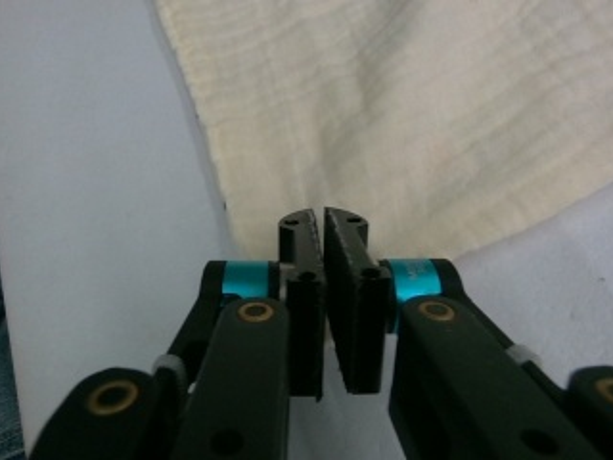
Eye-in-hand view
**Can you estimate how far point (537, 436) is from point (207, 307) in centimeters? Digits only.**
5.3

**What's the camera's distance to point (234, 261) in centimeters? Digits only.**
8.5

**how far between point (487, 133) and point (79, 261)
I need it in centimeters. Digits only.**
12.8

